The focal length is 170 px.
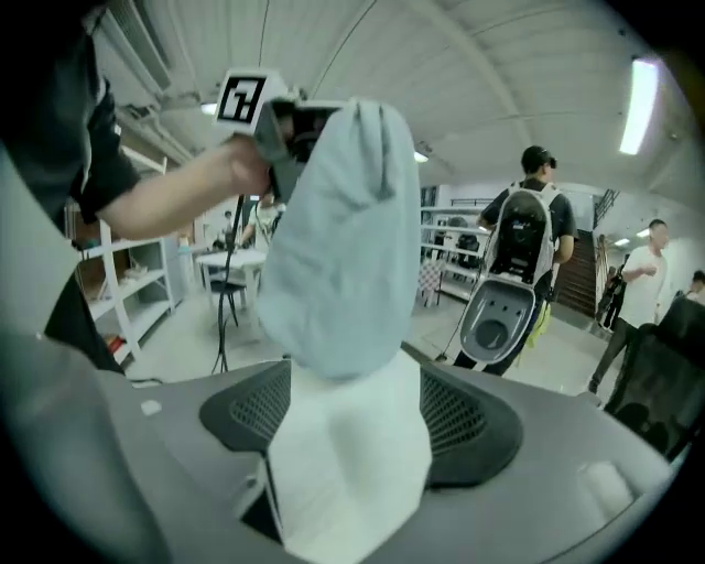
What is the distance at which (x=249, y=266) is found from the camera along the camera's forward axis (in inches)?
50.29

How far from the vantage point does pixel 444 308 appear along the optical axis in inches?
104.74

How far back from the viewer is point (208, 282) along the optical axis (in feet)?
4.80

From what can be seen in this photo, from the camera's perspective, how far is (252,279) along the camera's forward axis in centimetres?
133.0

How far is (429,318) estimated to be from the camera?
2.29 metres

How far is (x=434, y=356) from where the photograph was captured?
152.8 centimetres

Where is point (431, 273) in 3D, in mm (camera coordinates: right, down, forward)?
(1235, -128, 2440)

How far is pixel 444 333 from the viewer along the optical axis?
1948 mm

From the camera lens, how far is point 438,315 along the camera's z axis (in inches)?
95.25

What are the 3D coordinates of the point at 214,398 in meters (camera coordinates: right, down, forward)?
(-0.048, 0.041, 0.041)

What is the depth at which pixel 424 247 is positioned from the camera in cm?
340.2
